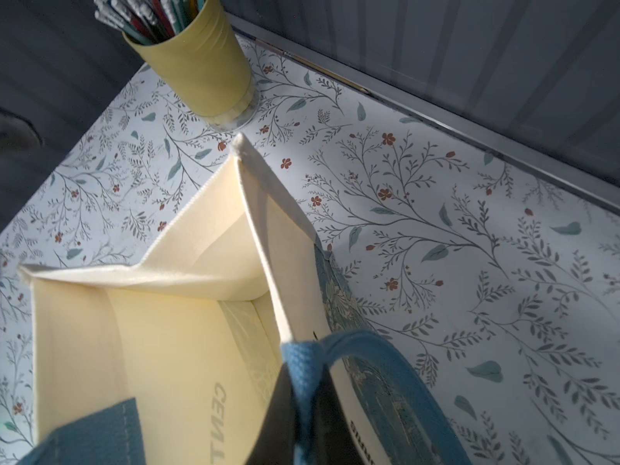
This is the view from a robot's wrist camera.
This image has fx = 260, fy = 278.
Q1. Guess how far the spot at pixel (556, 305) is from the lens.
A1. 0.264 meters

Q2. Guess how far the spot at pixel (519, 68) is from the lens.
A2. 0.273 meters

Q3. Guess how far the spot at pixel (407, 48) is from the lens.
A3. 0.329 meters

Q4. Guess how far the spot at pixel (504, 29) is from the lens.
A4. 0.255 meters

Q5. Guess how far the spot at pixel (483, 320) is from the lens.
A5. 0.275 meters

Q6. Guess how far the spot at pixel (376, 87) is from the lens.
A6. 0.376 meters

